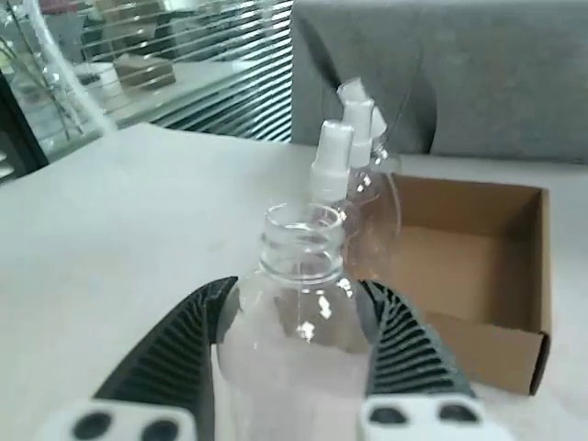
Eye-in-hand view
**Question:** Give me the direct distance from point (519, 107) to point (32, 318). Give it in centimetres. Digits only.
**Answer:** 46.3

**Question:** In terms of depth, which comes first from the camera: point (559, 254) or point (546, 380)?
**Answer:** point (546, 380)

**Question:** What's the additional depth of point (32, 318) compared with point (399, 380) in centimetres? Digits only.
**Answer:** 26.6

**Question:** Quick one: point (292, 130) or point (519, 107), which is farther out from the camera?
**Answer:** point (292, 130)

**Question:** What is the distance between point (215, 198) and point (546, 380), measured point to point in centimetres? Digits only.
**Answer:** 36.1

**Question:** how far away is point (215, 198) from the camera in this shot
Give it in centimetres. Digits only.
**Answer:** 48.2

**Question:** Tell me how far it is between point (399, 380) and point (559, 254). Give it in centimetres. Digits only.
**Answer:** 30.6

